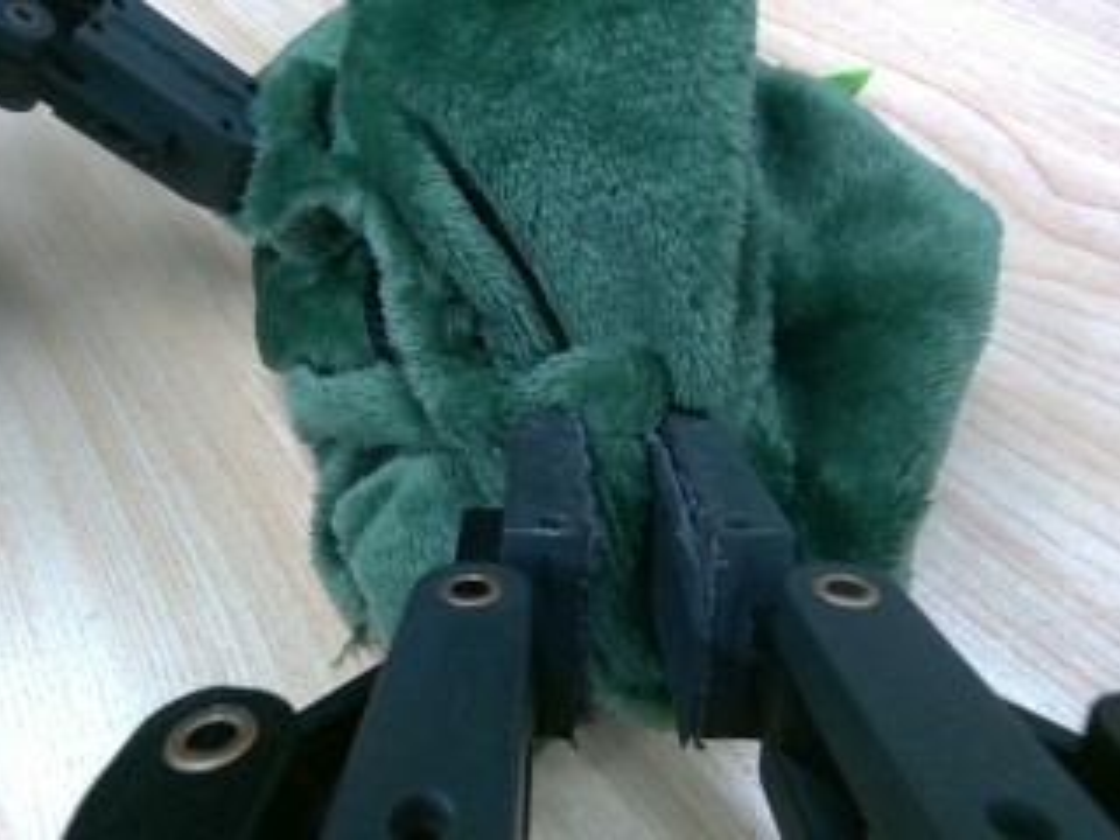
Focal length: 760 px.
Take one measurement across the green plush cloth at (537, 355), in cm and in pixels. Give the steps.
True size ≈ 11.4 cm
Opposite edges: (264, 355), (978, 355)
Size in the image = 978 - 264 = 714 px
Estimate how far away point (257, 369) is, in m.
0.18
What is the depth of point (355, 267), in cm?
12.2
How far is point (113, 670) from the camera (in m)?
0.15
